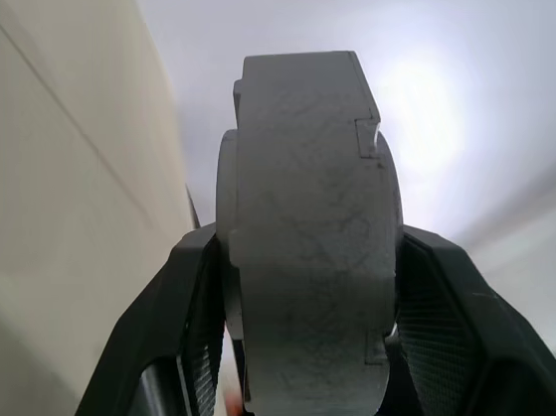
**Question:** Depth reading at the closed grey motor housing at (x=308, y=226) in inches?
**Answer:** 3 in

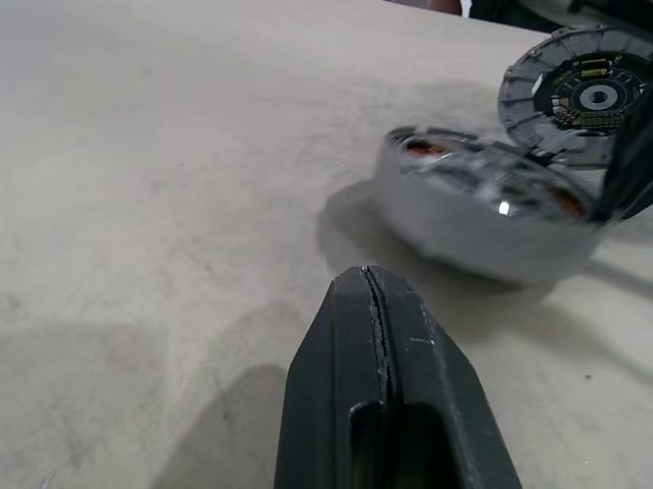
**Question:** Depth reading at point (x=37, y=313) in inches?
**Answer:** 5 in

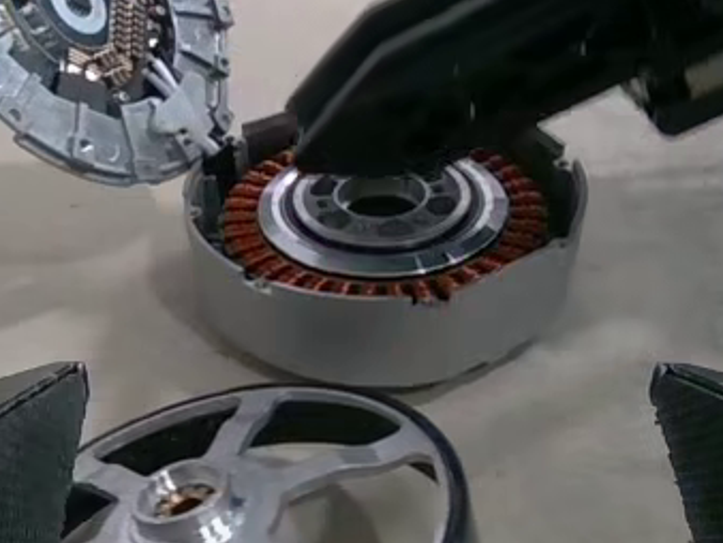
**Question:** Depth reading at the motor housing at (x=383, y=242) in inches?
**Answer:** 7 in

